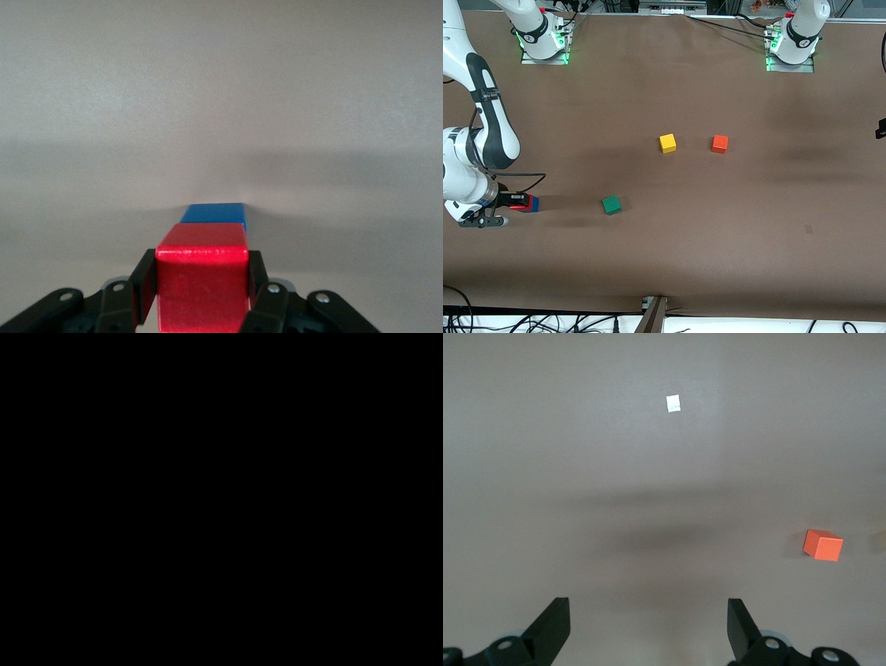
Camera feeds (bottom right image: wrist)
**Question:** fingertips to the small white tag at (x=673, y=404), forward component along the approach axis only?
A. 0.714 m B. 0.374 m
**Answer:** B

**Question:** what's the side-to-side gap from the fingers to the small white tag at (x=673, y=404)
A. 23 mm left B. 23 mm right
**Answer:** B

